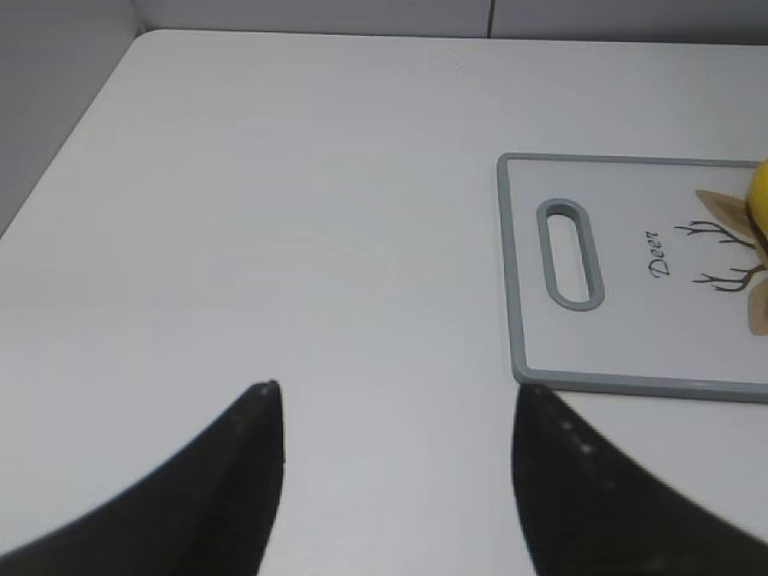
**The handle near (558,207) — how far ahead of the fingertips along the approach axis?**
That'd be 14.3 inches.

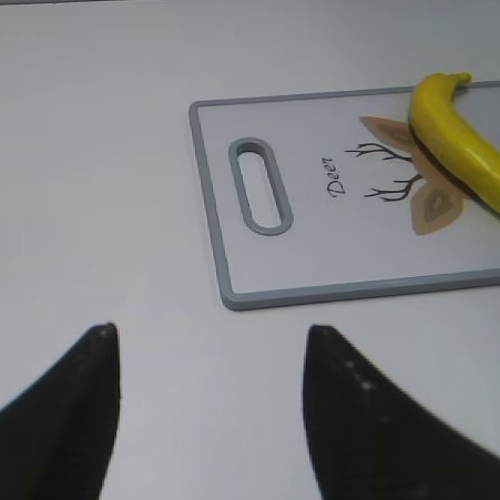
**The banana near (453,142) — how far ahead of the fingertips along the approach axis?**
That'd be 13.3 inches.

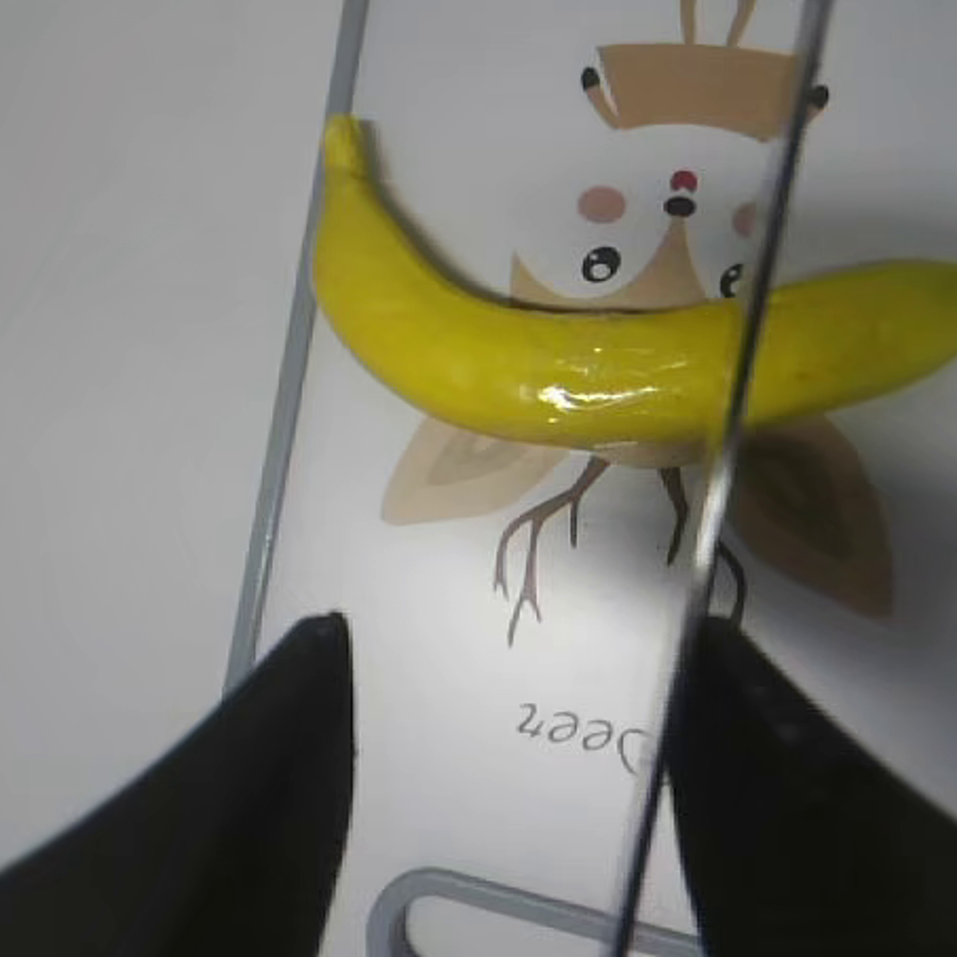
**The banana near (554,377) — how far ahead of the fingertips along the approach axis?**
That'd be 5.6 inches.

